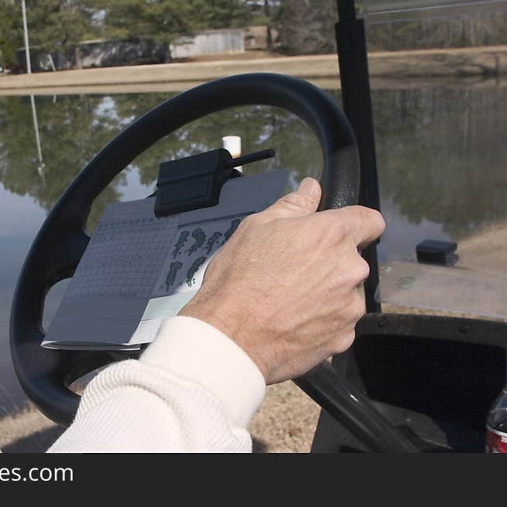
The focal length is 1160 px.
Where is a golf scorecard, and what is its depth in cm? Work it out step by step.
Location: (149, 265)
Edges: (42, 346), (285, 172)
Size in pixels = √((285 − 42)² + (346 − 172)²) = 299 px
Actual size ≈ 22.9 cm
Depth = focal length × actual size / size in pixels = 1160 × 22.9 / 299 = 88.8 cm
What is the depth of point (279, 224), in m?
0.731
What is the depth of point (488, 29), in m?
1.202
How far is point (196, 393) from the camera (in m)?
0.651
